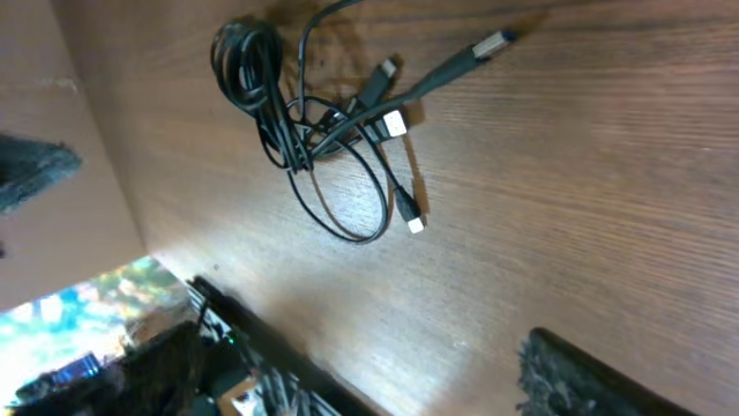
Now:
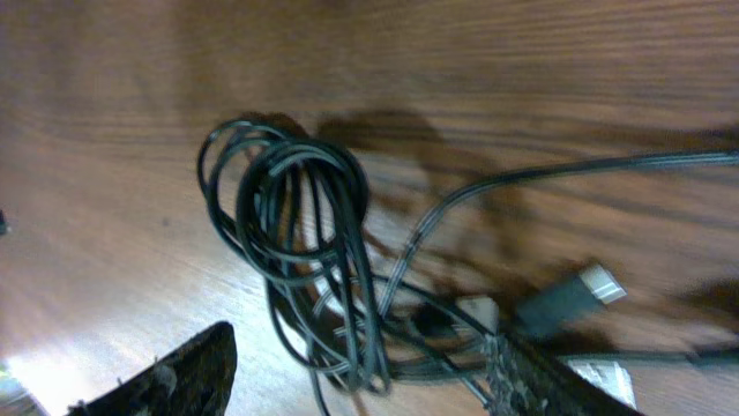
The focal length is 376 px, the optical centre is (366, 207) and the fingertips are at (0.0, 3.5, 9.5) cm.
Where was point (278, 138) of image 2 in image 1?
[243, 28]
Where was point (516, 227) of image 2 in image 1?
[356, 49]
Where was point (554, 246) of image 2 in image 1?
[372, 55]
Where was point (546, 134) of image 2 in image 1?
out of view
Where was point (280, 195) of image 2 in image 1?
[249, 63]
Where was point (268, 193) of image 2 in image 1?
[245, 64]
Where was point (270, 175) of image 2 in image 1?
[242, 51]
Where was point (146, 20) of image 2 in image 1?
out of view
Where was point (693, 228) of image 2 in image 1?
[416, 23]
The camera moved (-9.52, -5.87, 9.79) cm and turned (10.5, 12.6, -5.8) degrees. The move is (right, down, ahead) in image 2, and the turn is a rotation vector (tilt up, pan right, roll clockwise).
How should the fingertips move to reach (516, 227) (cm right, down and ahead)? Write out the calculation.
Match in image 1: (356, 49)
Lens distortion: small
Corrected for the turn = (356, 49) rotated by (-10.5, -12.6, 5.8) degrees = (287, 118)
Shift in x = 287 - 516 = -229 px
Pixels from centre = 287 - 366 = -79 px
Depth = (focal length * move right - pixels from centre * move ahead) / shift = (376 * (-9.52) - (-79) * 9.79) / (-229) = (-3579.52 - (-773.41)) / (-229) = -2806.11 / (-229) = 12.3 cm
Right of the camera = (x - centre x) * depth / focal length = (516 - 366) * 12.3 / 376 = 4.9 cm
Down from the camera = (y - centre y) * depth / focal length = (227 - 207) * 12.3 / 376 = 0.7 cm
From the fingertips = (right, down, depth) - fingertips = (4.9, 0.7, 12.3) - (0.0, 3.5, 9.5) = (4.9, -2.8, 2.8) cm
Between the fingers? no
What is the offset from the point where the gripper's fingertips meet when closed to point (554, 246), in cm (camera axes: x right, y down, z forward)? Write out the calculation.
Match in image 1: (372, 55)
Lens distortion: small
Corrected for the turn = (372, 55) rotated by (-10.5, -12.6, 5.8) degrees = (302, 126)
Shift in x = 302 - 554 = -252 px
Pixels from centre = 302 - 366 = -64 px
Depth = (focal length * move right - pixels from centre * move ahead) / shift = (376 * (-9.52) - (-64) * 9.79) / (-252) = (-3579.52 - (-626.56)) / (-252) = -2952.96 / (-252) = 11.7 cm
Right of the camera = (x - centre x) * depth / focal length = (554 - 366) * 11.7 / 376 = 5.8 cm
Down from the camera = (y - centre y) * depth / focal length = (246 - 207) * 11.7 / 376 = 1.2 cm
From the fingertips = (right, down, depth) - fingertips = (5.8, 1.2, 11.7) - (0.0, 3.5, 9.5) = (5.8, -2.3, 2.2) cm
Between the fingers? no
